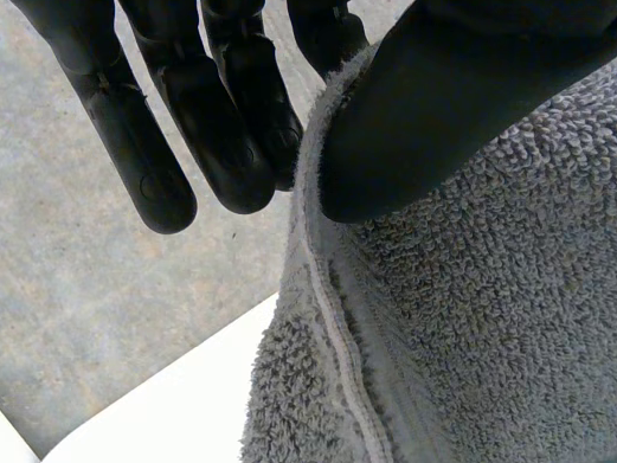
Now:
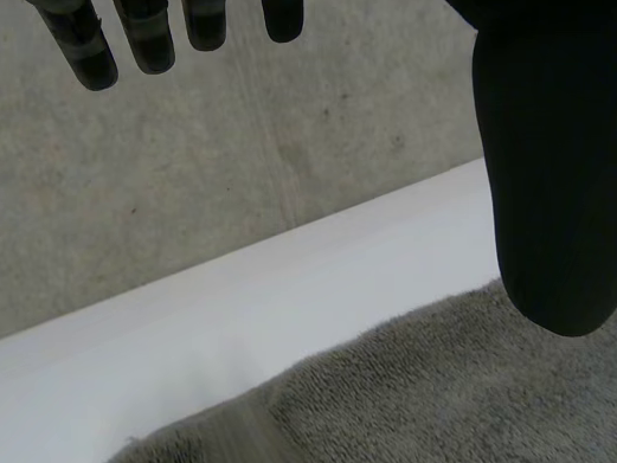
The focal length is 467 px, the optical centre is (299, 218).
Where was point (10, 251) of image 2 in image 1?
[137, 298]
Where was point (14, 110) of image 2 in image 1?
[111, 170]
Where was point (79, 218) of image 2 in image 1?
[188, 253]
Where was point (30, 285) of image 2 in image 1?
[161, 325]
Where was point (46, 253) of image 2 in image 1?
[168, 293]
